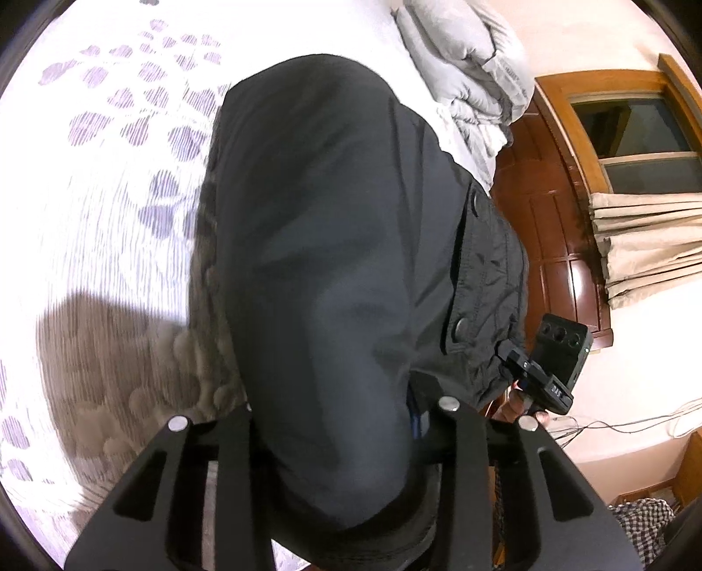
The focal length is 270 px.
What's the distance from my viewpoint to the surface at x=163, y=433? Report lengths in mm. approx. 61mm
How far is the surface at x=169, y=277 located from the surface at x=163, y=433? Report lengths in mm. approx. 75mm
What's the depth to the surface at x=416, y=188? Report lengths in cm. approx. 12.0cm
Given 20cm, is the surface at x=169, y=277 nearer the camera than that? yes
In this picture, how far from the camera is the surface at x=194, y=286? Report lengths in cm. approx. 11.8cm
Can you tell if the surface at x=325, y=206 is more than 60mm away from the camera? yes
